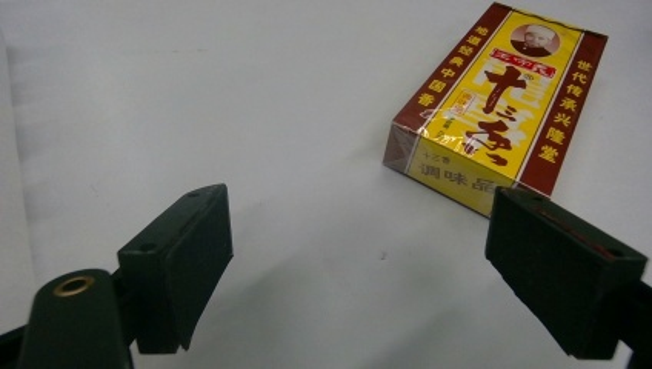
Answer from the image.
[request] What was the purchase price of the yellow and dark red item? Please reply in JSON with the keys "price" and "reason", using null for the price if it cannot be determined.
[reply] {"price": null, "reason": "The photo does not show what was paid for the item."}
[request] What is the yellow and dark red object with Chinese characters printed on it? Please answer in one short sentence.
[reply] It is a box of Chinese seasoning.
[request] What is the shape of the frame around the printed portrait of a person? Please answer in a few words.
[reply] Round or oval.
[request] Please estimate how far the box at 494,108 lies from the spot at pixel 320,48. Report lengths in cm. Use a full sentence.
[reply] The distance from the box at 494,108 to the spot at pixel 320,48 is 10.5 centimeters.
